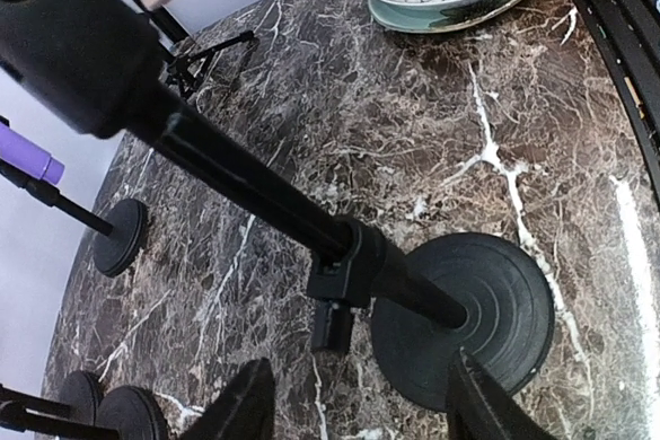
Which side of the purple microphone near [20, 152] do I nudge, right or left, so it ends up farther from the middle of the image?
right
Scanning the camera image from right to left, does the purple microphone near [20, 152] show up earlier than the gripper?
no
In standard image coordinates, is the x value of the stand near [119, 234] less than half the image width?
yes
